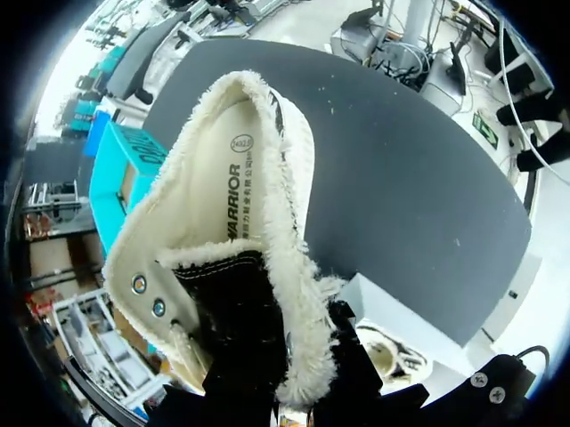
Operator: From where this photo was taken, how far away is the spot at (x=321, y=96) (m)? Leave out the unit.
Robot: 0.295
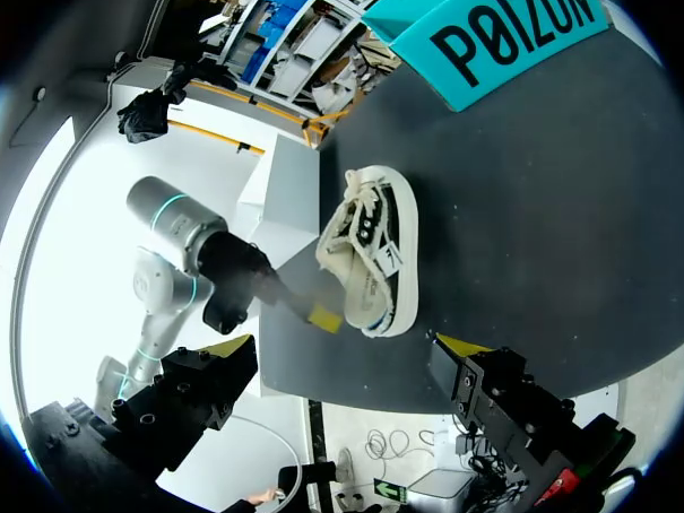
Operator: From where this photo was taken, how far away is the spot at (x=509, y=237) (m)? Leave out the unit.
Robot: 0.212
